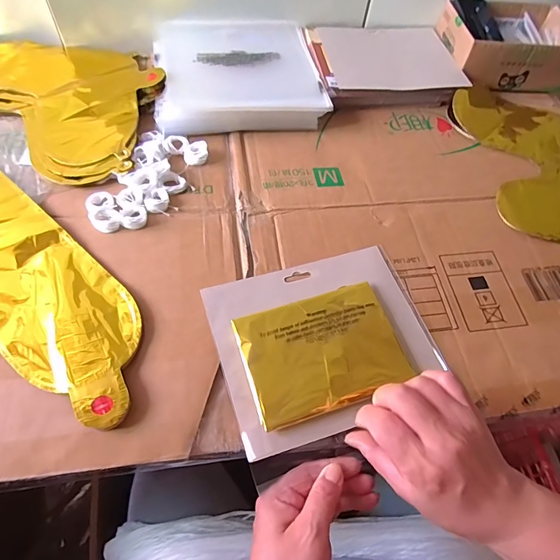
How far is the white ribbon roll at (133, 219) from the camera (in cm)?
41.8
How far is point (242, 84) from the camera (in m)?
0.540
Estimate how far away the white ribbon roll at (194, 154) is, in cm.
47.8
